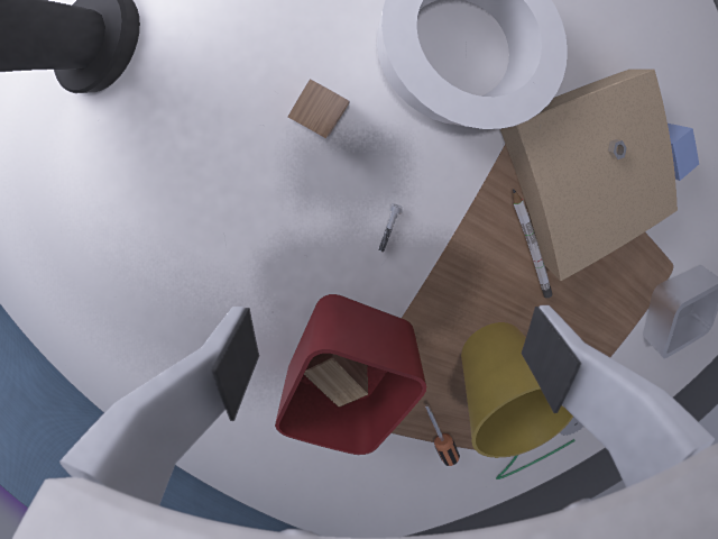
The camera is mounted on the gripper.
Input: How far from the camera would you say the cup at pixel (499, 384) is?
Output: 21.6 cm.
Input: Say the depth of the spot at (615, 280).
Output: 26.7 cm.
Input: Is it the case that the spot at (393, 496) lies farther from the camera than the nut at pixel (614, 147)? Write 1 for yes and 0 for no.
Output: 1
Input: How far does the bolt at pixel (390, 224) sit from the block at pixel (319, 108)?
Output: 9.6 cm.
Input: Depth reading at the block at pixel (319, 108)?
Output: 18.3 cm.
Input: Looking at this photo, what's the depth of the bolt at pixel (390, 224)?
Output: 23.8 cm.
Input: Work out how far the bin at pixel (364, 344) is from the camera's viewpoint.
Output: 22.8 cm.
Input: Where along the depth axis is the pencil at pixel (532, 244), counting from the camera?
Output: 24.2 cm.
